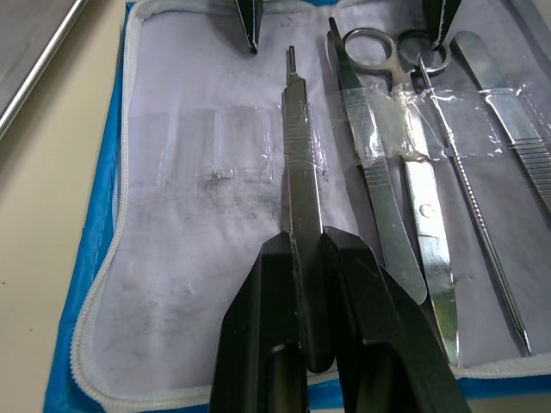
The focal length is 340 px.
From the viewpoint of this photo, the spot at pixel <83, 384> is 8.8 cm away.
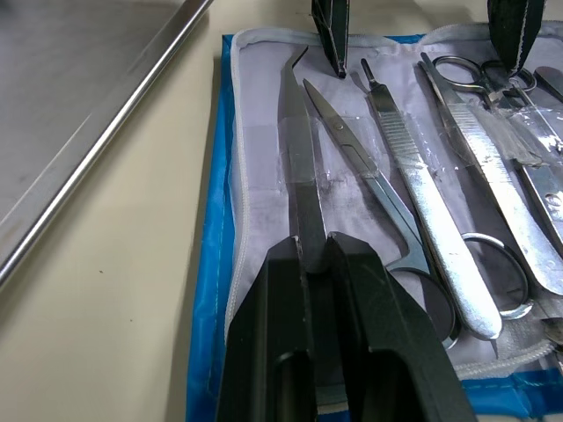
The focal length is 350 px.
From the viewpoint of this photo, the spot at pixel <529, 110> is 13.4 cm away.
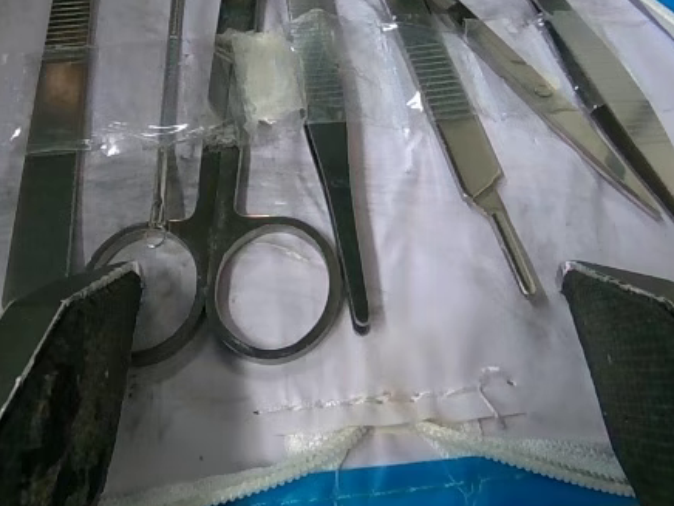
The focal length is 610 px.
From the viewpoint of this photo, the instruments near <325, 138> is 11.6 cm away.
